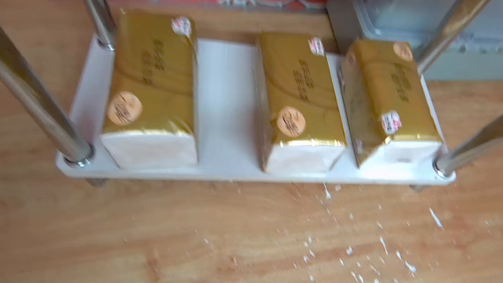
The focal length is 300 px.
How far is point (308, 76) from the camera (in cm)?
35.1
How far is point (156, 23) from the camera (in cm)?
33.5
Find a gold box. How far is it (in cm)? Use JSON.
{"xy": [148, 128], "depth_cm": 27.8}
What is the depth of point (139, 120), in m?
0.28
